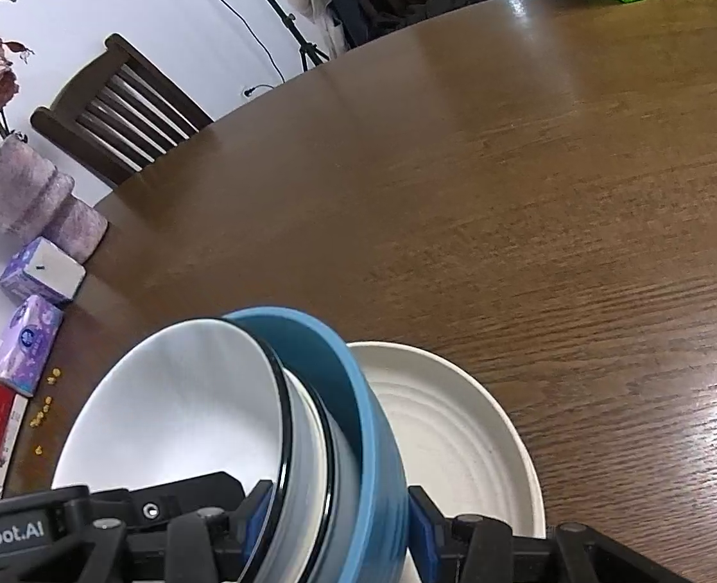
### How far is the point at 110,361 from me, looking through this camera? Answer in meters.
0.466

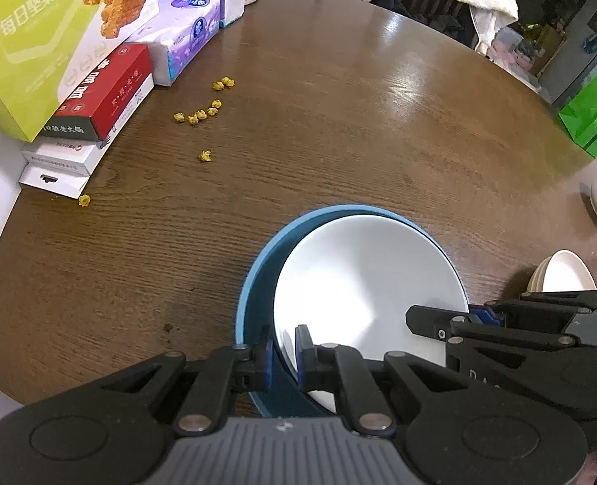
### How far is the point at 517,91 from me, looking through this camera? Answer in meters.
0.525

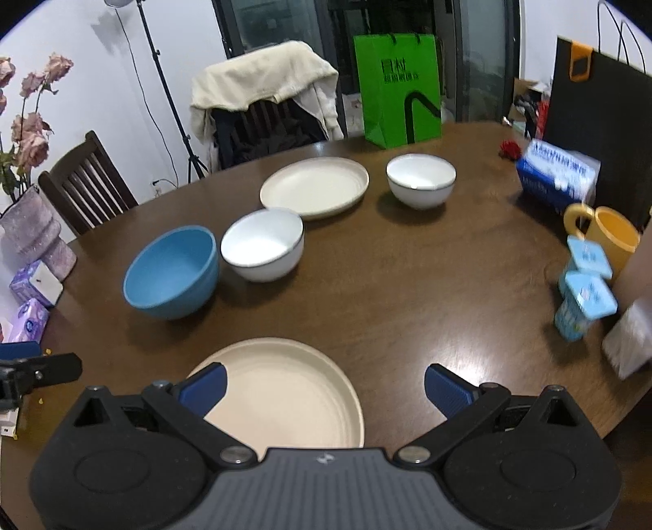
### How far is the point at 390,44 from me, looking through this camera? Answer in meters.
0.454

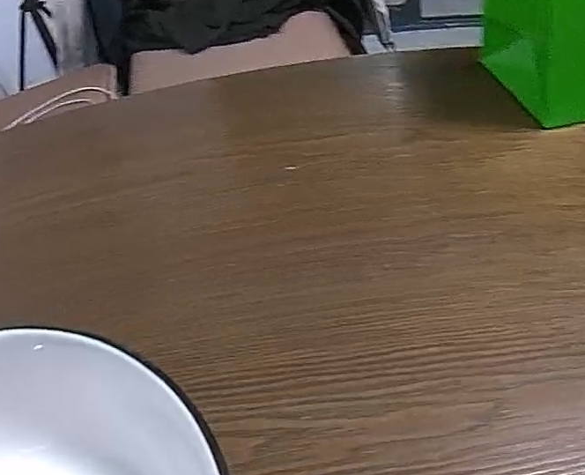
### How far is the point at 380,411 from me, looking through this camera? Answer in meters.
0.325

